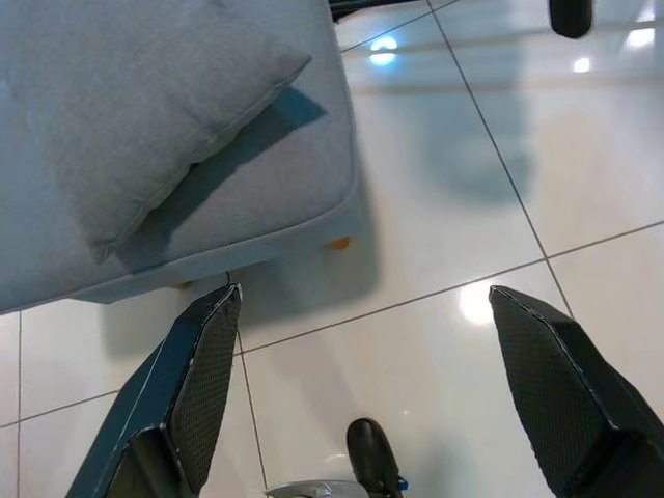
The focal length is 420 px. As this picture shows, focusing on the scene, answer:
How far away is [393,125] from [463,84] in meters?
0.162

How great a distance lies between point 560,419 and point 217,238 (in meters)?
0.423

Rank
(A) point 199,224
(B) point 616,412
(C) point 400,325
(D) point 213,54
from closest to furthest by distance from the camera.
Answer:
(B) point 616,412, (D) point 213,54, (A) point 199,224, (C) point 400,325

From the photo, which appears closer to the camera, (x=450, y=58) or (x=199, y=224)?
(x=199, y=224)

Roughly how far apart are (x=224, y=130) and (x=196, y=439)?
0.365 metres

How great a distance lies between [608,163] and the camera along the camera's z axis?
29.59 inches

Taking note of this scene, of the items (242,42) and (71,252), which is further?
(71,252)

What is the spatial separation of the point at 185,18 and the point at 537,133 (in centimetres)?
66.3

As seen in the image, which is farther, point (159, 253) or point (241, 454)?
point (241, 454)

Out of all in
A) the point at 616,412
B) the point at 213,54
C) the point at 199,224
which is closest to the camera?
the point at 616,412

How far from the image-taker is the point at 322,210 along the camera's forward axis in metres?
0.439

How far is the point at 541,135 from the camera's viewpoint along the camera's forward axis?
30.97 inches

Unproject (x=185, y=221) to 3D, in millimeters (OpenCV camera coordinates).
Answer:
(-165, -28, 469)

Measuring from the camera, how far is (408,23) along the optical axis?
0.915 meters

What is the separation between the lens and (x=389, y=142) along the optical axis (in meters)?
0.860

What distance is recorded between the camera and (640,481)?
0.071 m

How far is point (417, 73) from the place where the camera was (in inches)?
34.58

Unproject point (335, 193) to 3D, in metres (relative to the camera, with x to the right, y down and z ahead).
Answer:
(0.003, -0.055, 0.435)

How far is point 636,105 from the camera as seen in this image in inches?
31.60

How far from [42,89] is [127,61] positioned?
107 mm

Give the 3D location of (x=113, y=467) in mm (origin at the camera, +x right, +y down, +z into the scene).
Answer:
(-32, 32, 61)

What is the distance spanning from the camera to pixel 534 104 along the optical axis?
2.654 feet

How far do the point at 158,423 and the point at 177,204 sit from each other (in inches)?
17.24
